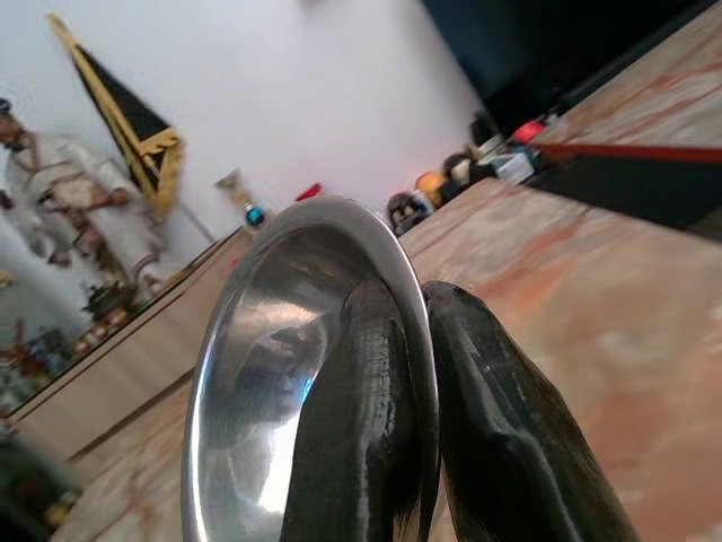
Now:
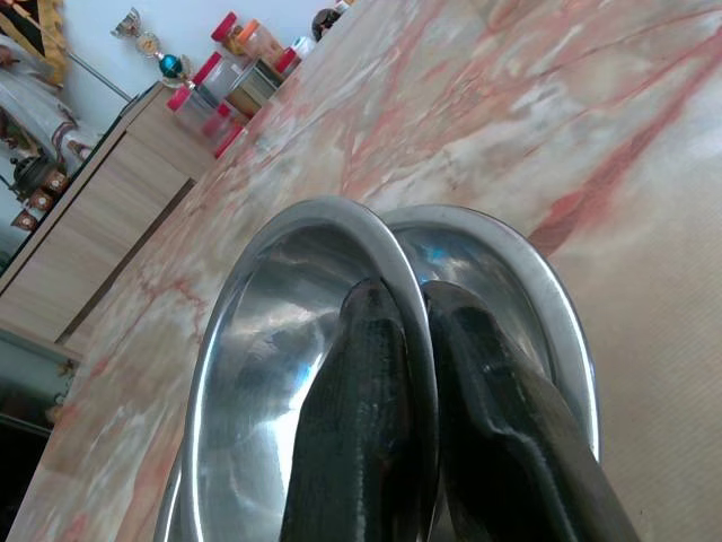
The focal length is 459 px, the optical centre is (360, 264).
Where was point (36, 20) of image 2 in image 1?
[158, 168]
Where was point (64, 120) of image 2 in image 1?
[150, 253]
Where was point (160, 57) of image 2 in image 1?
[248, 208]
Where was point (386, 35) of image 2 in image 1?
hidden
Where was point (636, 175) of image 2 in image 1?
out of view
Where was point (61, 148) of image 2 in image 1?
[138, 277]
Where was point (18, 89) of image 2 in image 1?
[122, 224]
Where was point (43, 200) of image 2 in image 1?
[102, 331]
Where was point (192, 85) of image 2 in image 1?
hidden
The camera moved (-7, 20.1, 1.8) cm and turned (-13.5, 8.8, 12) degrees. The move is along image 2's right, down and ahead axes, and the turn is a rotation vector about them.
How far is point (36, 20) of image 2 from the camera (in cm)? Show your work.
Same point in image 1: (158, 168)
Lens distortion: small
Corrected for the turn = (158, 168) rotated by (13.5, -8.8, -12) degrees = (16, 94)
Disparity in y = 94 - 20 = 74 px
Pixels from centre = 94 - 264 = -170 px
Depth = (focal length · move down - pixels from centre · move ahead) / disparity = (459 · 20.1 - (-170) · 1.8) / 74 = (9225.9 - (-306)) / 74 = 9531.9 / 74 = 128.8 cm
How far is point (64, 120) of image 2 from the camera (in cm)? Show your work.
Same point in image 1: (150, 253)
Lens distortion: small
Corrected for the turn = (150, 253) rotated by (13.5, -8.8, -12) degrees = (42, 195)
Disparity in y = 195 - 120 = 75 px
Pixels from centre = 195 - 264 = -69 px
Depth = (focal length · move down - pixels from centre · move ahead) / disparity = (459 · 20.1 - (-69) · 1.8) / 75 = (9225.9 - (-124.2)) / 75 = 9350.1 / 75 = 124.7 cm
